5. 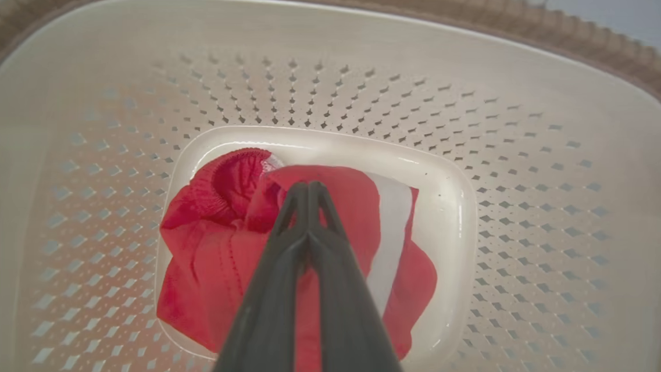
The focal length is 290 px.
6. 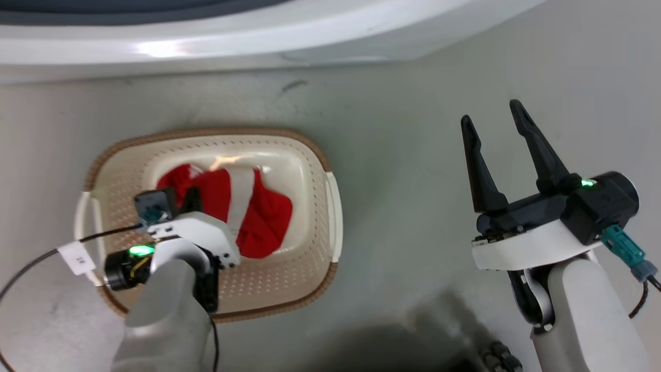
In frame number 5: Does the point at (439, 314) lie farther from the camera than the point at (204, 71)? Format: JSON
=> {"answer": true}
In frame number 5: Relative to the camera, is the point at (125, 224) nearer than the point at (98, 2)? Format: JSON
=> {"answer": false}
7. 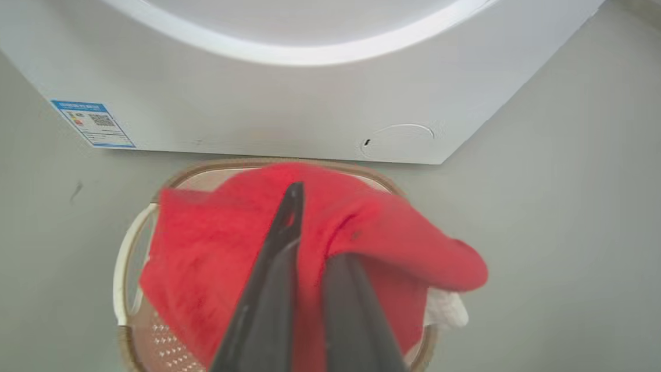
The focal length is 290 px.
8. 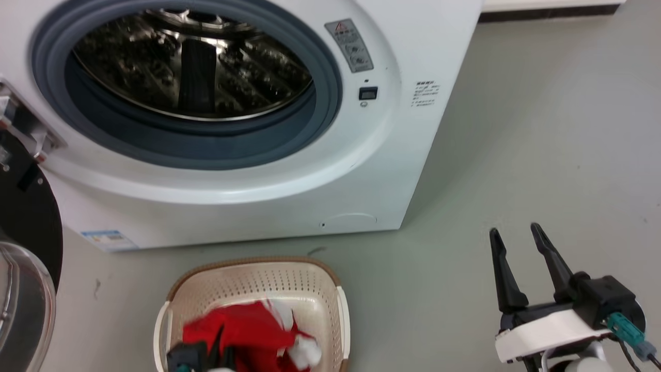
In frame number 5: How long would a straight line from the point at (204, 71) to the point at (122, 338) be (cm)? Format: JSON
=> {"answer_cm": 17.4}
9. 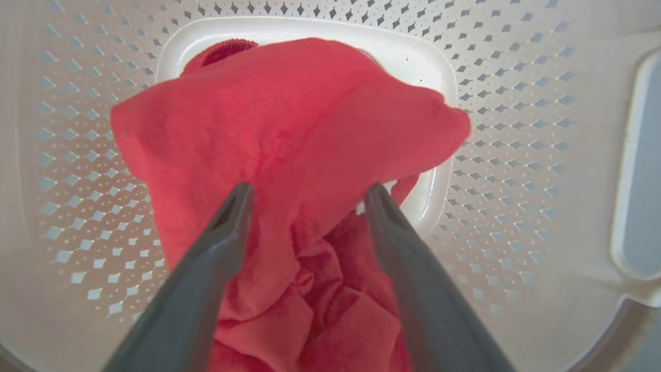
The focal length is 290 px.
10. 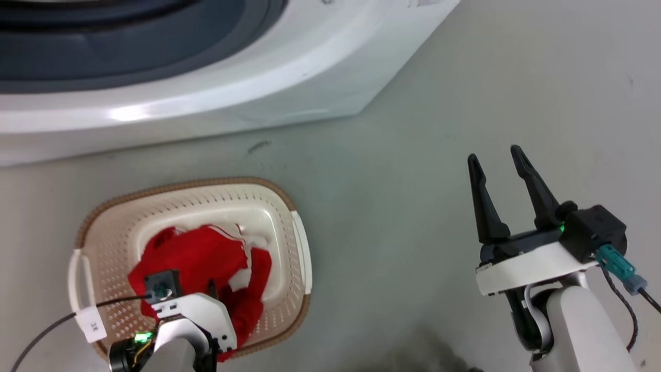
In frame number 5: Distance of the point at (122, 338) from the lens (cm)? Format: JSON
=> {"answer_cm": 17.4}
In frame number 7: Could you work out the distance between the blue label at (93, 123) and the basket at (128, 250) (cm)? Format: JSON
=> {"answer_cm": 25.4}
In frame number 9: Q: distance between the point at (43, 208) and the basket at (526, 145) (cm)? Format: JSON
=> {"answer_cm": 28.7}
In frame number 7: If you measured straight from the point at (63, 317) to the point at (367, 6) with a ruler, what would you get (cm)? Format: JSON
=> {"answer_cm": 54.0}
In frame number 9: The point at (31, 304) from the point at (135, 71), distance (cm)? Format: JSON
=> {"answer_cm": 14.6}
